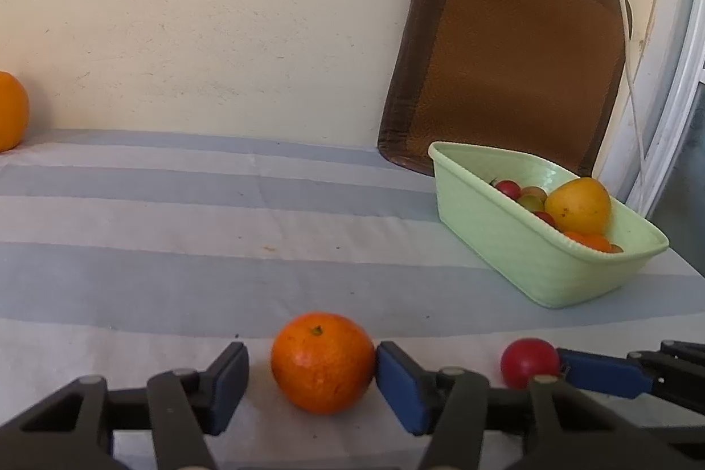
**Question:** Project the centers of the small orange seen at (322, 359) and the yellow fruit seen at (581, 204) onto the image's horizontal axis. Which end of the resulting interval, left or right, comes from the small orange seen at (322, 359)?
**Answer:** left

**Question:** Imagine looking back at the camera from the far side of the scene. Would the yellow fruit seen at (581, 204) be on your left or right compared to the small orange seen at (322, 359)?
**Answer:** left

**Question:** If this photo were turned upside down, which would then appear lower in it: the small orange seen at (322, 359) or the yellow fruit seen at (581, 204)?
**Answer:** the yellow fruit

